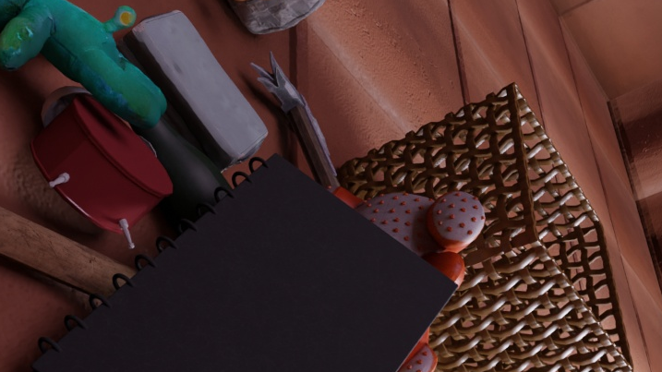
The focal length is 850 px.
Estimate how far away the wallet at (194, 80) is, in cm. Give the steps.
Opposite edges: (145, 18), (248, 159)
Physical size ≈ 14.0 cm
Size in the image = √((248 - 145)² + (159 - 18)²) = 175 px
Depth = focal length × physical size / size in the image = 850 × 14.0 / 175 = 68.0 cm
